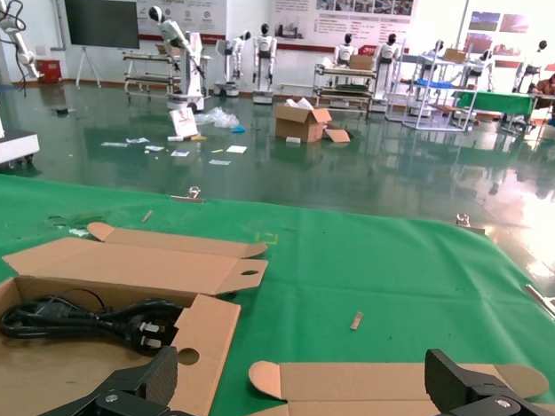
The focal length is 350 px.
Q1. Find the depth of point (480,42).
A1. 4.93 m

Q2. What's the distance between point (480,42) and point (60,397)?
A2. 6.13 m

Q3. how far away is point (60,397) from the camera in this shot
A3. 0.32 m

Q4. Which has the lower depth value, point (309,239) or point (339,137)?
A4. point (309,239)

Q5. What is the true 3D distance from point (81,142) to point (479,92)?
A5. 4.80 m

